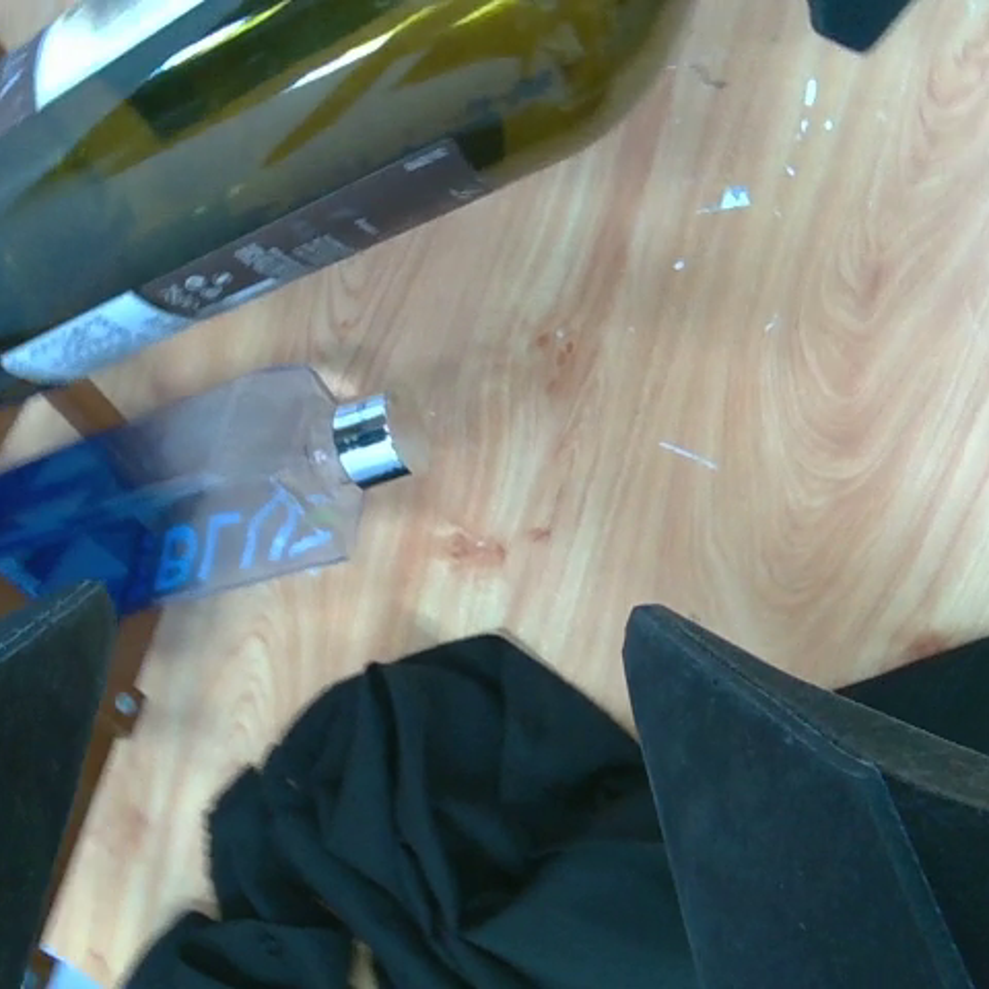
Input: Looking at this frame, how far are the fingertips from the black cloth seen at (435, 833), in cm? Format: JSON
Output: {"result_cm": 20.7}
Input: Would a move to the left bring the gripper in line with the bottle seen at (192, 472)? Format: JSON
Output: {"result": true}
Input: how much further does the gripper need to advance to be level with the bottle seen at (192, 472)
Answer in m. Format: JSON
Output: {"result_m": 0.145}
